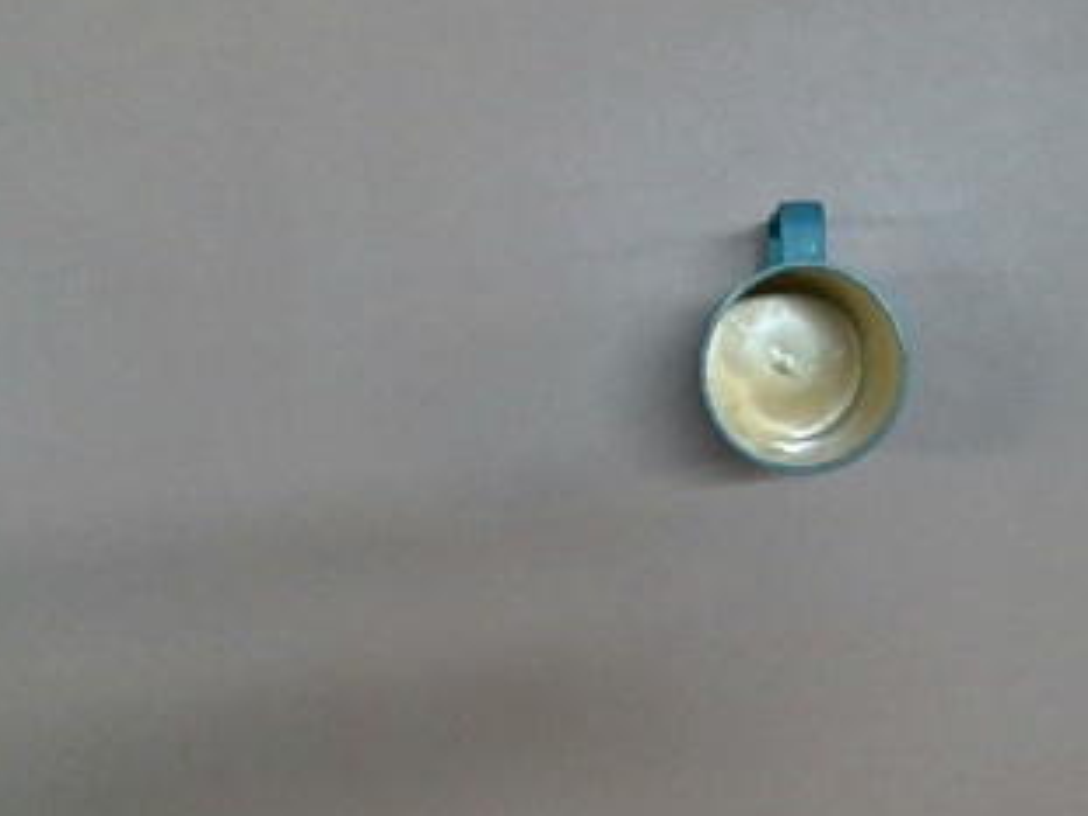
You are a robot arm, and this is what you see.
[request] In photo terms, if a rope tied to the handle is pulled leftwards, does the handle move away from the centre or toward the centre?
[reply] toward the centre
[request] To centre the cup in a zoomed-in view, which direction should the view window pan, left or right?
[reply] right
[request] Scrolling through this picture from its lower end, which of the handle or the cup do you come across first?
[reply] the cup
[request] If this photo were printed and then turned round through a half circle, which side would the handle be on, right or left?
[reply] left
